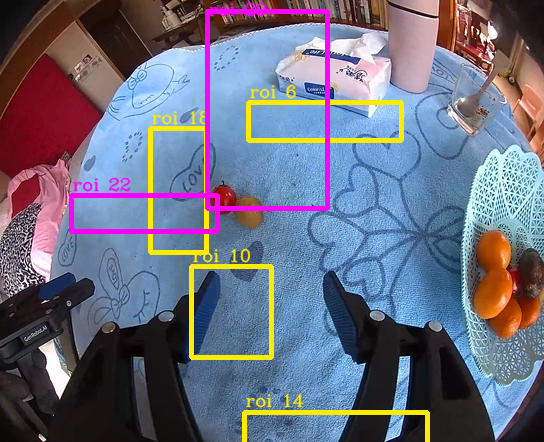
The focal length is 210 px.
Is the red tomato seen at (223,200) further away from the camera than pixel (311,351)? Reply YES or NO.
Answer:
YES
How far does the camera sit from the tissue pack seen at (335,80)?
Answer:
17.4 cm
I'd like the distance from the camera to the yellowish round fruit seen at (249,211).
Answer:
17.4 cm
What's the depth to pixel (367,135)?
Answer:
18.3 cm
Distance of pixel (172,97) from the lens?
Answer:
32.3 cm
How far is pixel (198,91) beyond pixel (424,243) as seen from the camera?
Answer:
15.9 cm
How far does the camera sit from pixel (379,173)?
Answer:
16.9 cm
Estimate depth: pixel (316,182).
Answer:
18.5 cm
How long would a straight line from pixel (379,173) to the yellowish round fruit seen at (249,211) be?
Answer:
12.2 cm
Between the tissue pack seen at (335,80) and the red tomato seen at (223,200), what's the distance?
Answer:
17.0 cm
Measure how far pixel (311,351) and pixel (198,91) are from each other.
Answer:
40.0 cm
